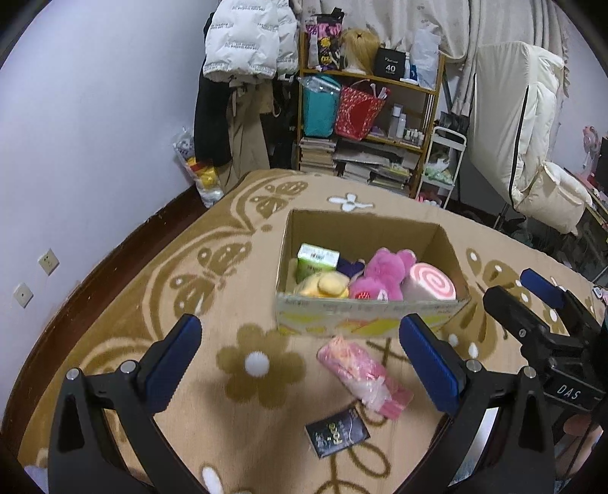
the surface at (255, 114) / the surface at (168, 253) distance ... 92 centimetres
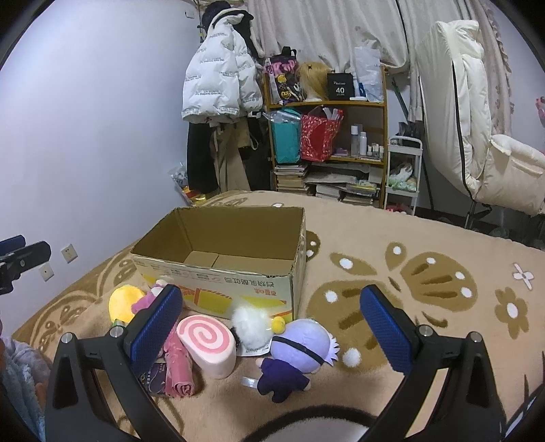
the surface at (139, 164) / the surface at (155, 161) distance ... 12 centimetres
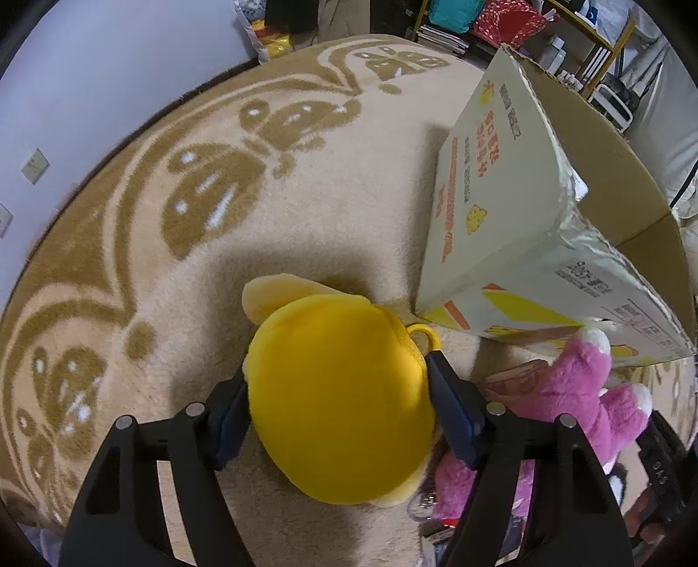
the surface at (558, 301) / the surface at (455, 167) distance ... 10 centimetres
